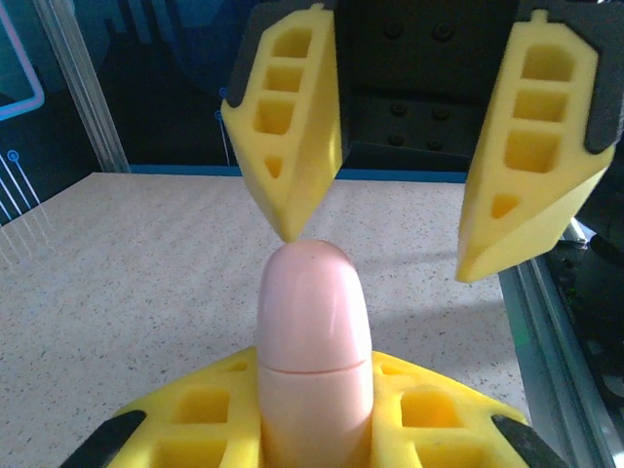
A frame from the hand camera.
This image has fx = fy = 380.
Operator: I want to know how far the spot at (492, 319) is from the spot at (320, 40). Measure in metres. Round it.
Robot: roughly 0.32 m
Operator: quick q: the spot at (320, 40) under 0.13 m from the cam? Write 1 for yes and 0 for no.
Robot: 1
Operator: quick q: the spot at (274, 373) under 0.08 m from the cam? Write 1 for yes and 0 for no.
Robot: 1
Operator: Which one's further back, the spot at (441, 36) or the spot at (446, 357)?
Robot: The spot at (446, 357), by depth.
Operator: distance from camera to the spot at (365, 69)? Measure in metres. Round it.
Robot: The camera is 0.14 m from the spot at (365, 69).
